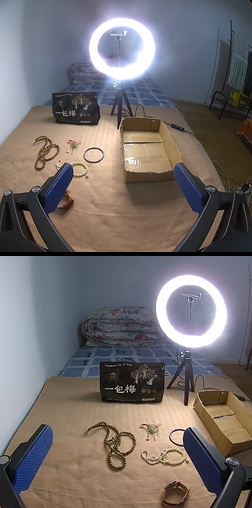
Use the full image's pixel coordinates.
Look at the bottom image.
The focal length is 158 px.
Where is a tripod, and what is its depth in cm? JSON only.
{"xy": [189, 312], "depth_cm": 47.0}
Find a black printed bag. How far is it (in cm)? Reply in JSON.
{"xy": [132, 385], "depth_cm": 57.3}
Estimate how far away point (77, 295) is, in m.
1.140
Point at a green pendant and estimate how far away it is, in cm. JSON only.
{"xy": [150, 429], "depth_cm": 46.0}
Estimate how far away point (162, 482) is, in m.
0.299
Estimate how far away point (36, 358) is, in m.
0.613
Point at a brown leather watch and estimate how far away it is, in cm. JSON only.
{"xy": [176, 492], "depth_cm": 27.1}
